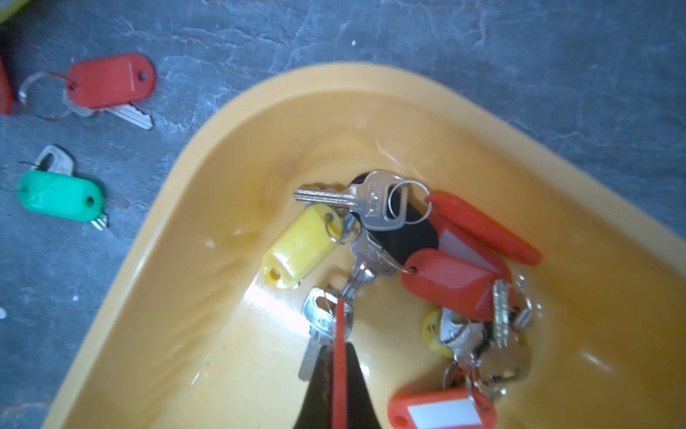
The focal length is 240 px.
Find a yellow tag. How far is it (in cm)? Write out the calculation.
Position in the image: (303, 245)
Edge pixels: (267, 283), (335, 211)
Apparent span = √((335 - 267)² + (283 - 211)²) = 99 px
Physical span ≈ 4.8 cm
Distance = focal length × physical span / apparent span = 240 × 4.8 / 99 = 11.6 cm
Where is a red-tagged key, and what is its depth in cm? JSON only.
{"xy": [113, 81], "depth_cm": 12.7}
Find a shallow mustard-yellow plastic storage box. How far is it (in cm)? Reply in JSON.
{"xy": [189, 356], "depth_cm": 12.0}
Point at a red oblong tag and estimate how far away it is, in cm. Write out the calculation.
Position in the image: (451, 282)
Edge pixels: (405, 266), (492, 298)
Apparent span = √((492 - 405)² + (298 - 266)²) = 93 px
Physical span ≈ 3.9 cm
Distance = focal length × physical span / apparent span = 240 × 3.9 / 93 = 10.1 cm
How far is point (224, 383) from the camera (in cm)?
13.2
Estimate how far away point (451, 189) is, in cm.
9.3
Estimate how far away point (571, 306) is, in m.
0.100
